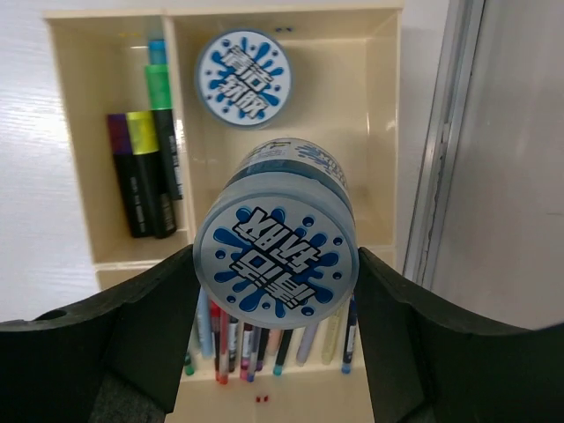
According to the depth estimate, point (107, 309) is 79 mm from the camera.
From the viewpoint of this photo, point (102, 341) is 70 mm away.
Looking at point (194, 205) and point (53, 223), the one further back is point (53, 223).
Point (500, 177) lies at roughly 291 mm from the camera.
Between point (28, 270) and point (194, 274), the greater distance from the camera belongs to point (28, 270).
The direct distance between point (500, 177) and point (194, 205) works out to 251 mm.
